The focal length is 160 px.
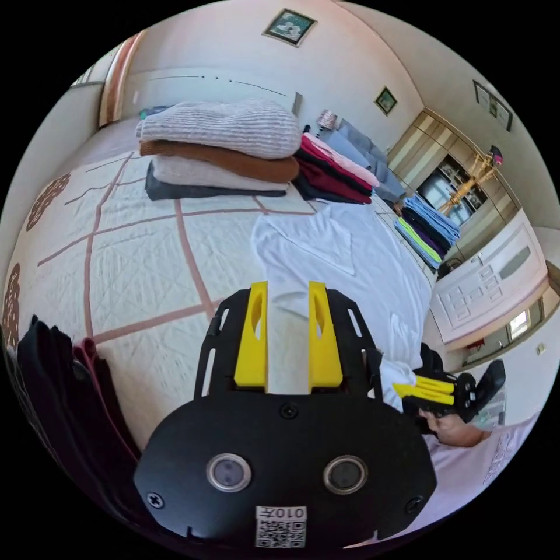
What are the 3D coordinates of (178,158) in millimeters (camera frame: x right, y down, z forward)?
(-184, -226, 203)

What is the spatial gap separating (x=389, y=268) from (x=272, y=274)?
403 millimetres

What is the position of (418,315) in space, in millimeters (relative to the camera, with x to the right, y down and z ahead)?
(428, 94, 402)

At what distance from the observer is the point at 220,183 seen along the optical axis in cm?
29.9

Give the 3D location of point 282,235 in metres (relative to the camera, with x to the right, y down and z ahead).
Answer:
(0.002, -0.105, 0.335)

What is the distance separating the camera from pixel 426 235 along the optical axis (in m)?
0.678

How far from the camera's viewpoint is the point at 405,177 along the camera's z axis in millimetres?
2402

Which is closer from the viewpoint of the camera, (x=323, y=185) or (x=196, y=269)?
(x=196, y=269)

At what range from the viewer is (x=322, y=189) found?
1.535ft

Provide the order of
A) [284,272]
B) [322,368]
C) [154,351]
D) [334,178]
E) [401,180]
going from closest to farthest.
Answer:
[322,368] < [154,351] < [284,272] < [334,178] < [401,180]

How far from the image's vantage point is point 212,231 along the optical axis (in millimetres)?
275

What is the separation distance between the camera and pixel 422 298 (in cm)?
48.8

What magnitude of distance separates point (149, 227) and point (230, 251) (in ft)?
0.537

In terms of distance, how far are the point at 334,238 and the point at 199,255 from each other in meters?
0.325

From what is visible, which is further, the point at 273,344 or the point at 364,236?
the point at 364,236

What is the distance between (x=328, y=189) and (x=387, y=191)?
8.768 ft

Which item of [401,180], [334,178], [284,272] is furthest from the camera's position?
[401,180]

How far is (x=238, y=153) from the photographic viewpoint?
0.841 ft

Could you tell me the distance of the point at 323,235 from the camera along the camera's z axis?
1.296 ft

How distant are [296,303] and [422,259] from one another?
3.057 feet

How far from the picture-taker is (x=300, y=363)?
8.59 inches

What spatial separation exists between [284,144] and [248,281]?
0.291 m

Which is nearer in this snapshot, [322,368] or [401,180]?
[322,368]
